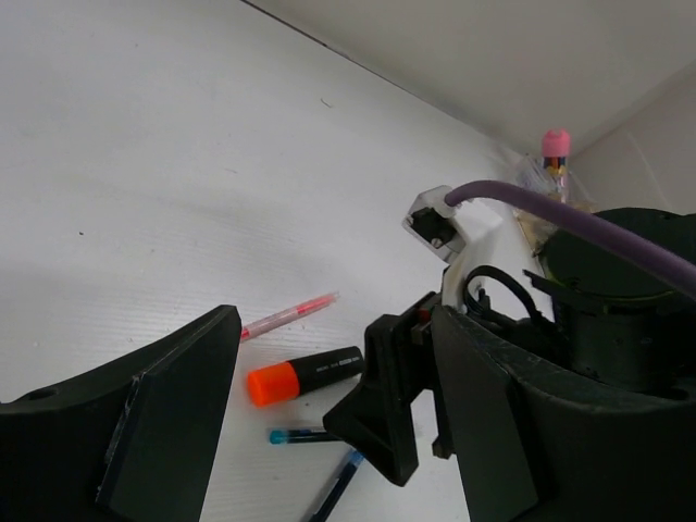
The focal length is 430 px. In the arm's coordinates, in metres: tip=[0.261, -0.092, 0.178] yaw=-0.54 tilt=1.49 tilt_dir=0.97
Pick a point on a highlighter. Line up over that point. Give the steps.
Highlighter: at (284, 381)
Going straight down, the gripper lands at: (189, 418)
Error right in the picture ≈ 0.056 m
Error up in the picture ≈ 0.030 m
Picture right, in the arm's axes = (cos(yaw), sin(yaw)) = (cos(-0.54), sin(-0.54)) = (0.858, -0.514)
Picture up, in the arm's axes = (-sin(yaw), cos(yaw)) = (0.514, 0.858)
Move = error right * picture right + error up * picture up = 0.056 * (0.858, -0.514) + 0.030 * (0.514, 0.858) = (0.063, -0.003) m
Target = tip + move = (0.261, -0.092) + (0.063, -0.003) = (0.324, -0.095) m
Length of the move = sqrt(0.063^2 + (-0.003)^2) = 0.063 m
Lined up before the move (within 0.02 m)? 0.063 >= 0.02, so no
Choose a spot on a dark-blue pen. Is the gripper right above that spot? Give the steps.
Dark-blue pen: at (346, 470)
Going straight down, the gripper lands at: (189, 418)
Error right in the picture ≈ 0.119 m
Error up in the picture ≈ -0.021 m
Picture right, in the arm's axes = (cos(yaw), sin(yaw)) = (cos(-0.54), sin(-0.54)) = (0.858, -0.514)
Picture up, in the arm's axes = (-sin(yaw), cos(yaw)) = (0.514, 0.858)
Move = error right * picture right + error up * picture up = 0.119 * (0.858, -0.514) + (-0.021) * (0.514, 0.858) = (0.091, -0.079) m
Target = tip + move = (0.261, -0.092) + (0.091, -0.079) = (0.352, -0.171) m
Length of the move = sqrt(0.091^2 + (-0.079)^2) = 0.121 m
Lined up (within 0.02 m)? 0.121 >= 0.02, so no
